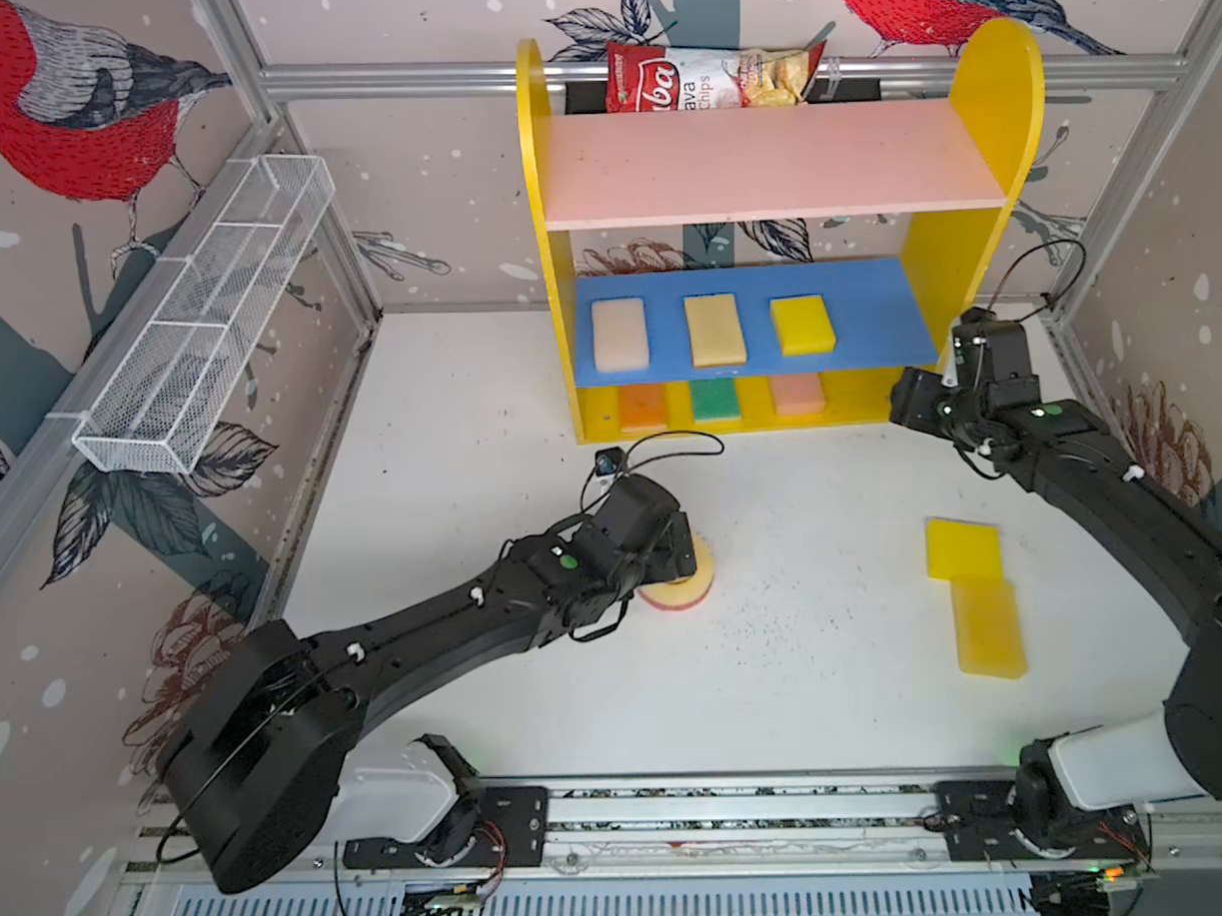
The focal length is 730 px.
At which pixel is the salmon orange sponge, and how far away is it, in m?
(795, 395), 1.067 m
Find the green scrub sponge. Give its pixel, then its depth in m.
(712, 400), 1.078 m
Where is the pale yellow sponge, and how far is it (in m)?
(717, 337), 0.980 m
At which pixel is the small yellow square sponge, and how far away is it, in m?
(803, 324), 0.985 m
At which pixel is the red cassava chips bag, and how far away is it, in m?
(639, 77), 0.879 m
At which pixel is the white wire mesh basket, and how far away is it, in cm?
(171, 393), 72.5 cm
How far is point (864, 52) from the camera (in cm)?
95.4
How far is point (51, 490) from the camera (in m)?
0.606
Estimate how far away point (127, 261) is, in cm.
75.8
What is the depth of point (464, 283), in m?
1.232
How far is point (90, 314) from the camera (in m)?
0.708
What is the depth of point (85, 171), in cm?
70.7
